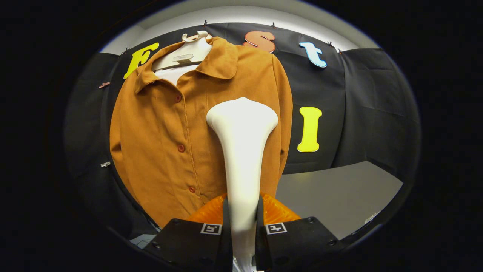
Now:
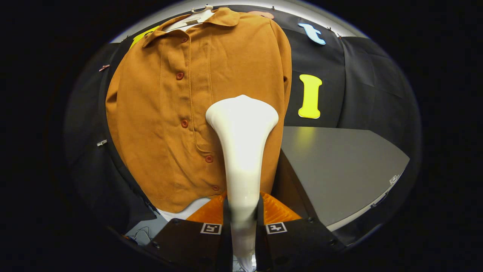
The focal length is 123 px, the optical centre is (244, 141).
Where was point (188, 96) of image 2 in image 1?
[191, 170]
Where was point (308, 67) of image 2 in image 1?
[308, 97]
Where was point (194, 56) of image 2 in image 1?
[191, 127]
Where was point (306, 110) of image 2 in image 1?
[305, 145]
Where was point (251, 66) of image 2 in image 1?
hidden
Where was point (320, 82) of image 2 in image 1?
[320, 113]
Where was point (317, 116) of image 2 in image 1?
[316, 149]
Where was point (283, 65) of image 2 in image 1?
[282, 134]
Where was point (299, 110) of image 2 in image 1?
[298, 145]
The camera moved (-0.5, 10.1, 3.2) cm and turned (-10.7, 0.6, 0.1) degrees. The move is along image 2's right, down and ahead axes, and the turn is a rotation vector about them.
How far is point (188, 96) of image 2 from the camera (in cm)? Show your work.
In image 1: (191, 170)
Lens distortion: too large to triangulate
Depth ≈ 17.0 cm
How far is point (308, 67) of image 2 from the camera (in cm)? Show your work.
In image 1: (308, 97)
Lens distortion: too large to triangulate
Depth ≈ 52.0 cm
